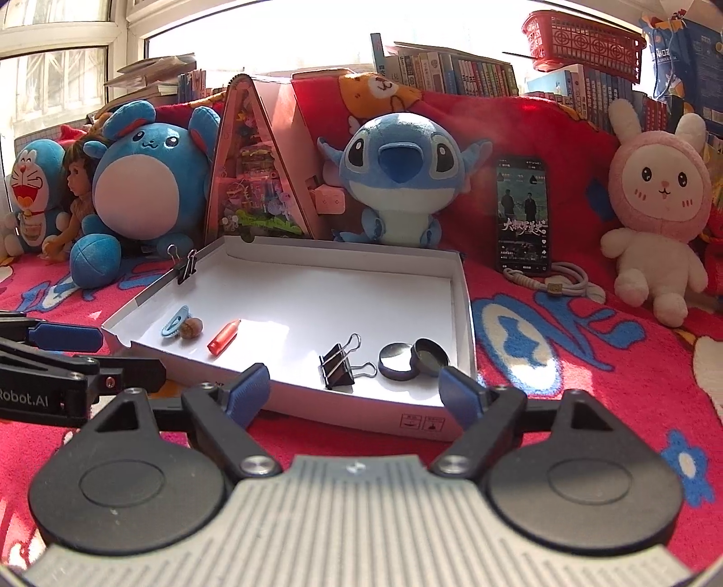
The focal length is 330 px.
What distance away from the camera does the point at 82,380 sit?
97 mm

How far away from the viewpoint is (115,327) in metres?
0.24

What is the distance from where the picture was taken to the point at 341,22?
54.9 centimetres

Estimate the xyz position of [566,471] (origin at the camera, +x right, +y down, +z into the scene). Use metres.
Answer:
(0.039, 0.034, 0.047)

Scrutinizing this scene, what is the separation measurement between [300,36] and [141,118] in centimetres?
41.1

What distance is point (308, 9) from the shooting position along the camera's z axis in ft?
1.78

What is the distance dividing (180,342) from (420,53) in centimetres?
51.3

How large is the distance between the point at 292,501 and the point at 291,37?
80.5cm

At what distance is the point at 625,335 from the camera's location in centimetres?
27.1

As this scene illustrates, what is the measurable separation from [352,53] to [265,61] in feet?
0.66

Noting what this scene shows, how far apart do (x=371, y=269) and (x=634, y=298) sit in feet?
1.09

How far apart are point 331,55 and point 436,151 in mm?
446

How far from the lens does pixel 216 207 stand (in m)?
0.42

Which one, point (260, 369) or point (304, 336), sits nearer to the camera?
point (260, 369)

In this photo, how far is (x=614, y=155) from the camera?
355mm

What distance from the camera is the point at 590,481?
1.65 inches

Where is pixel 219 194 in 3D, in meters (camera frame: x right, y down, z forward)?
(-0.183, -0.123, 0.413)

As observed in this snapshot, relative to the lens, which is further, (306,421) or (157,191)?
(157,191)

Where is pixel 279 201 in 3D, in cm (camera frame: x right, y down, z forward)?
(-9.7, -10.6, 40.2)

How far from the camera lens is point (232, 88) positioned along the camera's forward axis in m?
0.33

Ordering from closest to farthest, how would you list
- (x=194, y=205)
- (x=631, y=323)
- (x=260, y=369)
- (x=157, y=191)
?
(x=260, y=369), (x=631, y=323), (x=157, y=191), (x=194, y=205)

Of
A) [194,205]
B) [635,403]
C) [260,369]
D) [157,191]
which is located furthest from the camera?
[194,205]

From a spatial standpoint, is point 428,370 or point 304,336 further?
point 304,336
